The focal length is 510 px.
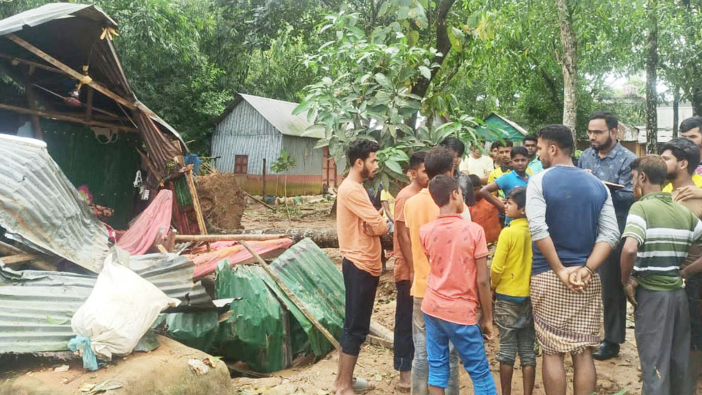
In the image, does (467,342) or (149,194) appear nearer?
(467,342)

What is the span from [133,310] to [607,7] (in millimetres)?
8971

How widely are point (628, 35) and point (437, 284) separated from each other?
10.1m

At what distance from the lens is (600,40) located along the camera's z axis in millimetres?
13039

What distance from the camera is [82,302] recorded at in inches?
141

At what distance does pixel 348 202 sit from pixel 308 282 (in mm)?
1946

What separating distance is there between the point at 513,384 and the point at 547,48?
400 inches

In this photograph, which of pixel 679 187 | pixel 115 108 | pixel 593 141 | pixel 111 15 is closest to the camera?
pixel 679 187

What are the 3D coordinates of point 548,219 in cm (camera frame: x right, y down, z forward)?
(117, 13, 303)

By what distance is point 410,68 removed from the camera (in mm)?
4758

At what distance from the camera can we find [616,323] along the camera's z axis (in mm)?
4281

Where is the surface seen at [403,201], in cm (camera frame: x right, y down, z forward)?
(37, 3, 366)

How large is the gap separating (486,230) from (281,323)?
2217 mm

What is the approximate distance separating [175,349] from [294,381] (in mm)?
1094

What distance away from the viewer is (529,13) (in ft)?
31.5

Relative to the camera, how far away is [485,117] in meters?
21.7

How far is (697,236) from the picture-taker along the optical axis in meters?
3.10

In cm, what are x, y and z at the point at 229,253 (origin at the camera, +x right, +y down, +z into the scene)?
(-136, 62, 572)

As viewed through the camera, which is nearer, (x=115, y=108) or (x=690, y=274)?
(x=690, y=274)

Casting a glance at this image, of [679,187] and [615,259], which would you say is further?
[615,259]

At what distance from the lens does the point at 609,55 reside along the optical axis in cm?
1377

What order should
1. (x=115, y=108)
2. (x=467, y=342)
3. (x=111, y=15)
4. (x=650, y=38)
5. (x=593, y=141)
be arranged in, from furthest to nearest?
1. (x=111, y=15)
2. (x=650, y=38)
3. (x=115, y=108)
4. (x=593, y=141)
5. (x=467, y=342)

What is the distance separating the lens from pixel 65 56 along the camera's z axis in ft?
25.3
